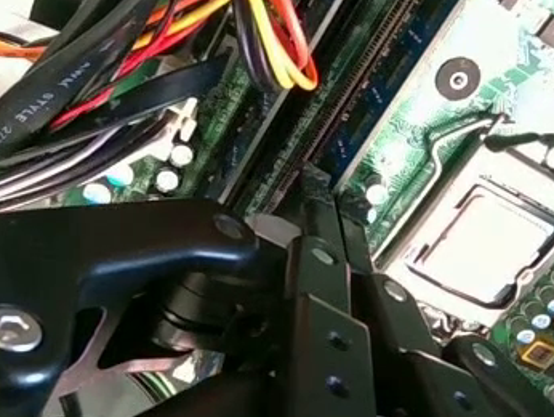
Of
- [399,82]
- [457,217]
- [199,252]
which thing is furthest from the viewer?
[457,217]

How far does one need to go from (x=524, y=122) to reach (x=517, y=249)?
39mm

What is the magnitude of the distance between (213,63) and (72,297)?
69mm

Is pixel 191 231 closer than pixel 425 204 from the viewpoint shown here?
Yes

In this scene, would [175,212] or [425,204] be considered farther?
[425,204]

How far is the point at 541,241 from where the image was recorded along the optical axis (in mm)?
193

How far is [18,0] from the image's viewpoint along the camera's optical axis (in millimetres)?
118

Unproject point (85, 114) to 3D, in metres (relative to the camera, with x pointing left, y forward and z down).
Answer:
(0.036, 0.121, -0.018)

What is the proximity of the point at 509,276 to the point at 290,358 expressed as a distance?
13.4 centimetres

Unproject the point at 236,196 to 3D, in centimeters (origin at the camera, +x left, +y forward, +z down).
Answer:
(1.2, 18.1, -0.3)

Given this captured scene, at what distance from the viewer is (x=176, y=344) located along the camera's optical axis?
11.0 cm

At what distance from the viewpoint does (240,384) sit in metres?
0.09

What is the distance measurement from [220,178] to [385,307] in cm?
6.5

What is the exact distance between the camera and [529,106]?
17.7cm

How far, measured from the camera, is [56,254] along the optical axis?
0.285 ft

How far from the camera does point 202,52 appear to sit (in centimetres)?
14.7

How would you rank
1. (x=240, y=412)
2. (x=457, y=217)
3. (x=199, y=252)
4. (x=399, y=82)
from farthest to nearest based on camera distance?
(x=457, y=217) > (x=399, y=82) > (x=199, y=252) > (x=240, y=412)

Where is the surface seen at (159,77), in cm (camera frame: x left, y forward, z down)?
(2.3, 12.7, -2.5)

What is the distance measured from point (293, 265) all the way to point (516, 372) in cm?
4.8

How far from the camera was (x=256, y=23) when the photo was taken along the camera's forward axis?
0.333 feet

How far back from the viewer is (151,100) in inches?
4.93

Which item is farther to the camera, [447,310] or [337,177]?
[447,310]

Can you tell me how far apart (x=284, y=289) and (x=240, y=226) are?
1.5cm
